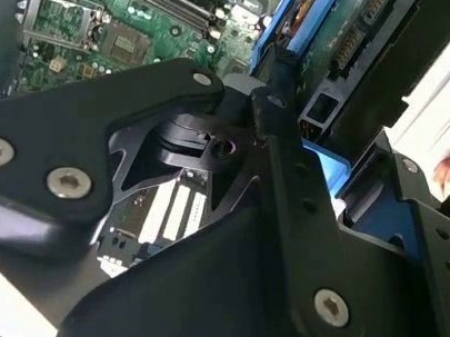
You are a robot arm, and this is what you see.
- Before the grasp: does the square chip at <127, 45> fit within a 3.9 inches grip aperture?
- Yep
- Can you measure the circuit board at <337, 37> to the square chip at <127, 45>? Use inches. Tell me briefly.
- Around 14.2 inches.
